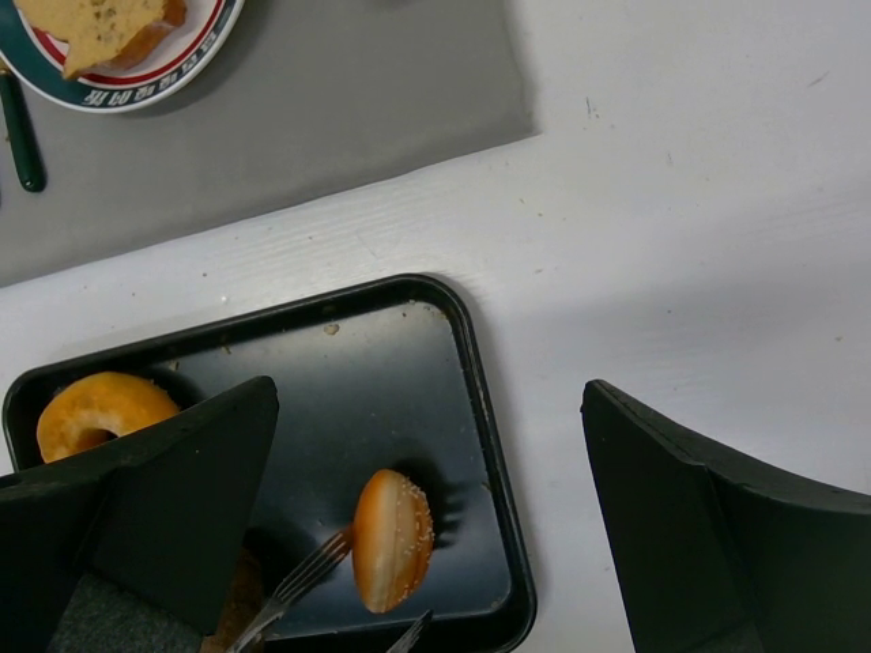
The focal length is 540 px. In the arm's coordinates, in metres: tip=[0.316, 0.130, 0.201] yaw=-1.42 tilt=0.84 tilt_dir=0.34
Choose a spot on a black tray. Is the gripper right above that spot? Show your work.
Black tray: at (470, 354)
Going straight down, the gripper lands at: (502, 340)
Gap right in the image ≈ -0.016 m
Gap up in the image ≈ -0.008 m
Image right, in the arm's axes = (cos(yaw), sin(yaw)) = (cos(-1.42), sin(-1.42)) = (0.150, -0.989)
Image up, in the arm's axes = (-sin(yaw), cos(yaw)) = (0.989, 0.150)
Move = gap right · image right + gap up · image up = -0.016 · (0.150, -0.989) + (-0.008) · (0.989, 0.150) = (-0.010, 0.015) m
Target = tip + move = (0.316, 0.130) + (-0.010, 0.015) = (0.306, 0.145) m
Length of the move = √((-0.010)² + 0.015²) = 0.018 m
Lined up (within 0.02 m)? 0.018 < 0.02, so yes
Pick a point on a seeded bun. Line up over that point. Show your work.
Seeded bun: at (392, 539)
Going straight down, the gripper lands at: (502, 340)
Gap right in the image ≈ -0.055 m
Gap up in the image ≈ -0.112 m
Image right, in the arm's axes = (cos(yaw), sin(yaw)) = (cos(-1.42), sin(-1.42)) = (0.150, -0.989)
Image up, in the arm's axes = (-sin(yaw), cos(yaw)) = (0.989, 0.150)
Move = gap right · image right + gap up · image up = -0.055 · (0.150, -0.989) + (-0.112) · (0.989, 0.150) = (-0.119, 0.038) m
Target = tip + move = (0.316, 0.130) + (-0.119, 0.038) = (0.197, 0.168) m
Length of the move = √((-0.119)² + 0.038²) = 0.125 m
Lined up before the move (within 0.02 m)? 0.125 ≥ 0.02, so no
